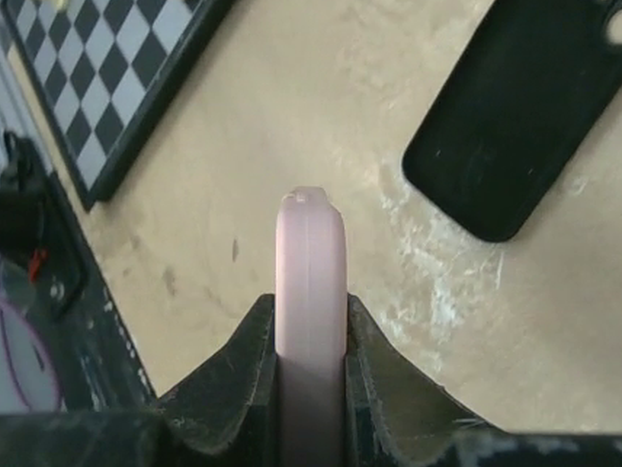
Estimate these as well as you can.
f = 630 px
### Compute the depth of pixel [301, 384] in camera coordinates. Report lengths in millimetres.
It's 102 millimetres away.

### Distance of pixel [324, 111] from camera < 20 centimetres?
No.

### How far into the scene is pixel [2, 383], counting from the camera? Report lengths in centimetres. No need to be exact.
It's roughly 66 centimetres from the lens.

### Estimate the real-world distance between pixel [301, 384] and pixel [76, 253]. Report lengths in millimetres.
Approximately 516 millimetres.

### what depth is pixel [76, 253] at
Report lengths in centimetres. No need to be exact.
The camera is 57 centimetres from pixel [76, 253].

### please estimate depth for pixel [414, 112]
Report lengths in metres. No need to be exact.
It's 0.35 metres away.

